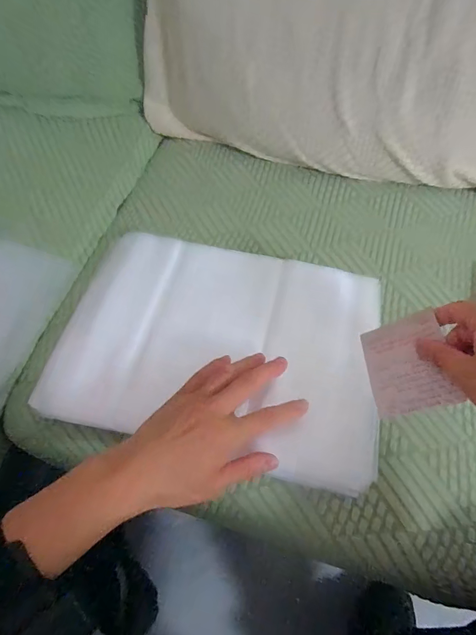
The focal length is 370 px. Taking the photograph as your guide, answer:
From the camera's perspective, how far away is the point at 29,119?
24.54 inches

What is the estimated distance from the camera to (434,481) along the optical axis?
362 millimetres

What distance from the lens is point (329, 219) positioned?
0.54m

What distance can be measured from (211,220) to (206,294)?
0.13 m

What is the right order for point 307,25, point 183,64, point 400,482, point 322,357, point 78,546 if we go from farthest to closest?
point 183,64
point 307,25
point 322,357
point 400,482
point 78,546

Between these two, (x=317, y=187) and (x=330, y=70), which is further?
(x=317, y=187)

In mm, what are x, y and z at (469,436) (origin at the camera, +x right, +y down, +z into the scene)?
(241, 123, 383)

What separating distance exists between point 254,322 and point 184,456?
7.45 inches

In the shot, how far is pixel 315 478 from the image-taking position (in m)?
0.37

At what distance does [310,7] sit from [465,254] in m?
0.38

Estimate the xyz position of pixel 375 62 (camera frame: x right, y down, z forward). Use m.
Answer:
(0.175, -0.326, 0.471)

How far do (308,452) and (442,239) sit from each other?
354mm

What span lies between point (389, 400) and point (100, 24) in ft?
2.24

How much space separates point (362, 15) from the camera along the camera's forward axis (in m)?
0.46

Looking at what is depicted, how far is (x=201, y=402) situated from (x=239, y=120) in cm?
43.5

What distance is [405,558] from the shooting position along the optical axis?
0.35 m

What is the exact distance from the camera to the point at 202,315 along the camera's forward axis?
0.45 meters

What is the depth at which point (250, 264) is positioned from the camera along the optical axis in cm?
48.5

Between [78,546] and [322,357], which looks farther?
[322,357]

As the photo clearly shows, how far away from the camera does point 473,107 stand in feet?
1.54

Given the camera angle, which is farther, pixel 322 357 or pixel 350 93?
pixel 350 93

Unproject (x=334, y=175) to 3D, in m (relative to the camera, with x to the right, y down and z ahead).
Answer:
(0.151, -0.222, 0.574)

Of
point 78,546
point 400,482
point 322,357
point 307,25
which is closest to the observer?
point 78,546
